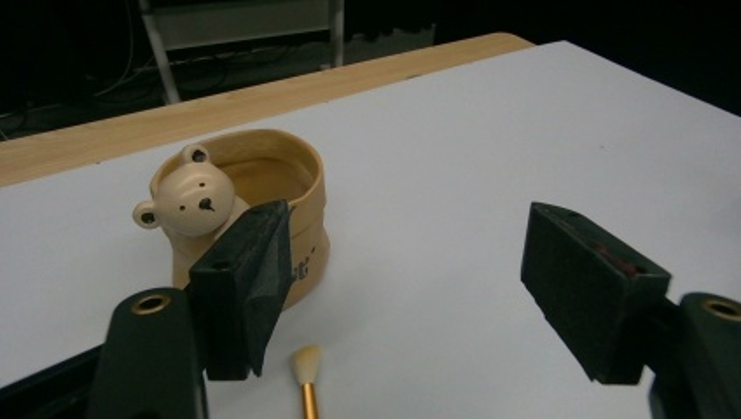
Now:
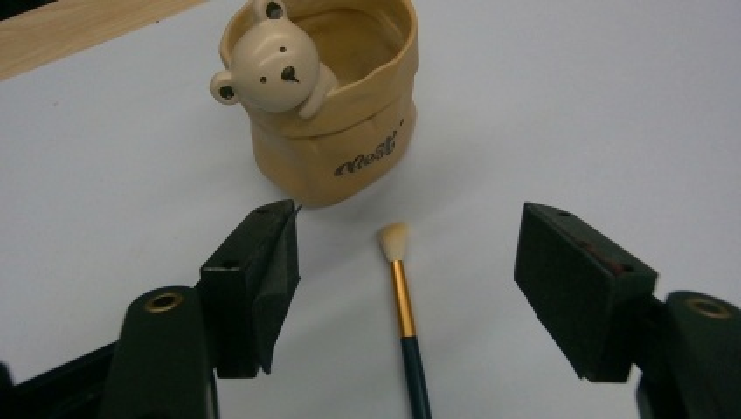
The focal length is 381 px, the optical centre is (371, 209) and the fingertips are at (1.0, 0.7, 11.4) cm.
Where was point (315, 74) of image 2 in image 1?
[230, 205]
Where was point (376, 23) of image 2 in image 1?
[293, 170]
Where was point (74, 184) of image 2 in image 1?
out of view
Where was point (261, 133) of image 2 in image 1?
[180, 258]
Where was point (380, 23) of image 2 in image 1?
[296, 170]
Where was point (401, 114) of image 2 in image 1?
[312, 242]
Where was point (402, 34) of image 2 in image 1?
[312, 176]
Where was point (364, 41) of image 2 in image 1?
[284, 182]
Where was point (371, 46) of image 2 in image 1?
[290, 186]
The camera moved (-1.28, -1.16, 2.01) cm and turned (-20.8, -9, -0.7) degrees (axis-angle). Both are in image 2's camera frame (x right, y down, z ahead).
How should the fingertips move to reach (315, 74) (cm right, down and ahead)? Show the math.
Match in image 1: (230, 205)
Lens distortion: small
Corrected for the turn = (230, 205) rotated by (20.8, 9, 0.7) degrees = (289, 62)
Disparity in x = 289 - 315 = -26 px
Pixels from centre = 289 - 371 = -82 px
Depth = (focal length × move right - pixels from centre × move ahead) / disparity = (381 × (-1.28) - (-82) × 2.01) / (-26) = (-487.68 - (-164.82)) / (-26) = -322.86 / (-26) = 12.4 cm
Right of the camera = (x - centre x) × depth / focal length = (315 - 371) × 12.4 / 381 = -1.8 cm
Down from the camera = (y - centre y) × depth / focal length = (74 - 209) × 12.4 / 381 = -4.4 cm
Offset = (right, down, depth) - fingertips = (-1.8, -4.4, 12.4) - (1.0, 0.7, 11.4) = (-2.8, -5.1, 1.0) cm
Would the fingertips close on that exact spot? no
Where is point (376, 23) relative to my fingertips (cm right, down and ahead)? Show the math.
Match in image 1: (293, 170)
Lens distortion: small
Corrected for the turn = (293, 170) rotated by (20.8, 9, 0.7) degrees = (351, 19)
Disparity in x = 351 - 376 = -25 px
Pixels from centre = 351 - 371 = -20 px
Depth = (focal length × move right - pixels from centre × move ahead) / disparity = (381 × (-1.28) - (-20) × 2.01) / (-25) = (-487.68 - (-40.2)) / (-25) = -447.48 / (-25) = 17.9 cm
Right of the camera = (x - centre x) × depth / focal length = (376 - 371) × 17.9 / 381 = 0.2 cm
Down from the camera = (y - centre y) × depth / focal length = (23 - 209) × 17.9 / 381 = -8.7 cm
Offset = (right, down, depth) - fingertips = (0.2, -8.7, 17.9) - (1.0, 0.7, 11.4) = (-0.8, -9.4, 6.5) cm
Would the fingertips close on that exact spot? no
